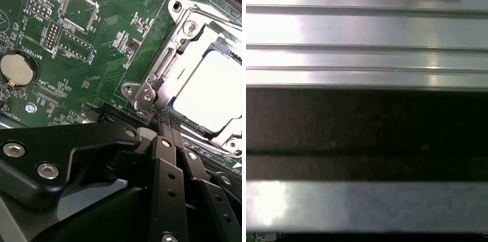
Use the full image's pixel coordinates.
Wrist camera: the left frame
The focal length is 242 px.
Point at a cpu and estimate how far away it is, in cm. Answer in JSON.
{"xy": [218, 90], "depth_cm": 14.8}
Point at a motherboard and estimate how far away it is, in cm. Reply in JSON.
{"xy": [73, 47], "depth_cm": 14.5}
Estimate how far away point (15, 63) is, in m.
0.145
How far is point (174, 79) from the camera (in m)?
0.147
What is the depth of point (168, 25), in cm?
13.7
